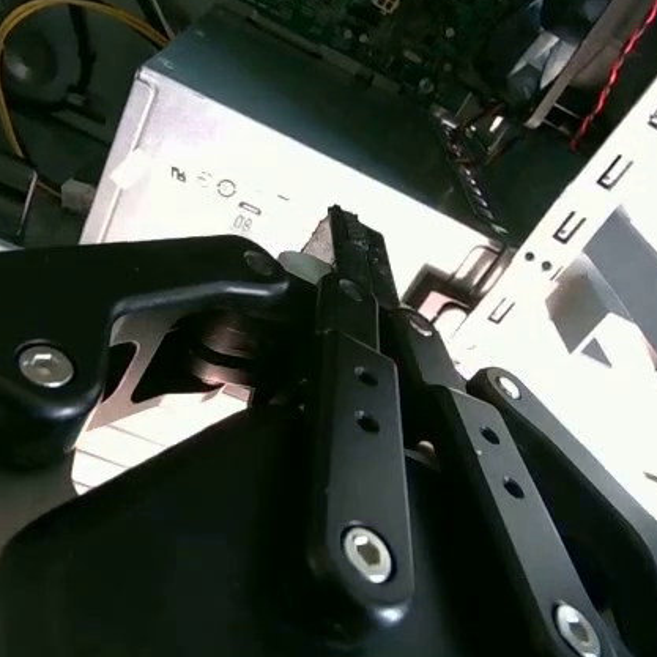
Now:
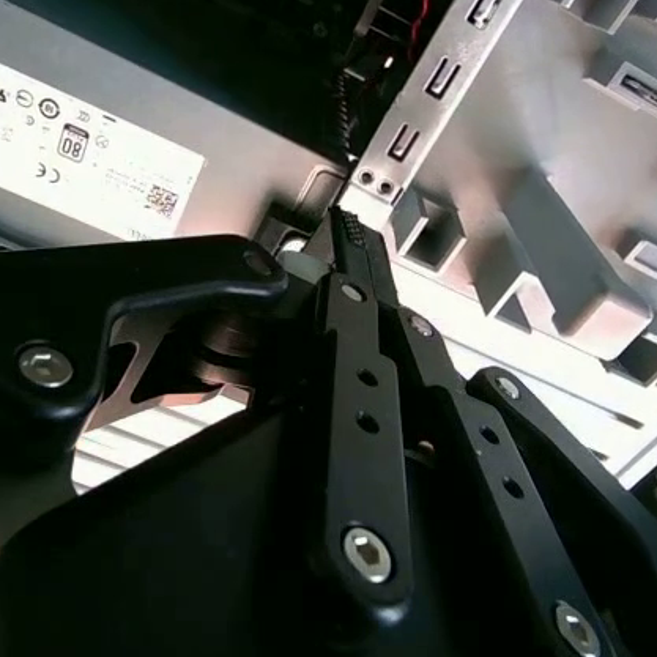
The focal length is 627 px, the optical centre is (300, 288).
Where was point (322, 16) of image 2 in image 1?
[429, 73]
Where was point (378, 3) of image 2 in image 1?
[554, 101]
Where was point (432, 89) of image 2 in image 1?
[603, 180]
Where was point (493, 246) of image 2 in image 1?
[574, 285]
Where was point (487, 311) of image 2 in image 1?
[571, 348]
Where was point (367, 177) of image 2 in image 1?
[530, 256]
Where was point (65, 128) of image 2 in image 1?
[239, 206]
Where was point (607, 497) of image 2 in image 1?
on the gripper
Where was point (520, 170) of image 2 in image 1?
hidden
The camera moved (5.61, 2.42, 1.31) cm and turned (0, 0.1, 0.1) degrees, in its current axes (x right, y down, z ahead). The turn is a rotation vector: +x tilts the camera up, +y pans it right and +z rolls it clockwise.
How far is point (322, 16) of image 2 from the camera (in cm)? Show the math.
Same point in image 1: (429, 73)
Lens distortion: small
Corrected for the turn = (429, 73) rotated by (0, -0.1, -0.1) degrees = (427, 73)
Disparity in x = 427 − 322 = 105 px
Pixels from centre = 427 − 300 = 127 px
Depth = (focal length × move right − pixels from centre × move ahead) ÷ disparity = (627 × 5.61 − 127 × 1.31) ÷ 105 = (3517.47 − 166.37) ÷ 105 = 3351.1 ÷ 105 = 31.9 cm
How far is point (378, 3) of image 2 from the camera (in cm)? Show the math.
Same point in image 1: (554, 101)
Lens distortion: small
Corrected for the turn = (554, 101) rotated by (0, -0.1, -0.1) degrees = (552, 101)
Disparity in x = 552 − 378 = 174 px
Pixels from centre = 552 − 300 = 252 px
Depth = (focal length × move right − pixels from centre × move ahead) ÷ disparity = (627 × 5.61 − 252 × 1.31) ÷ 174 = (3517.47 − 330.12) ÷ 174 = 3187.35 ÷ 174 = 18.3 cm
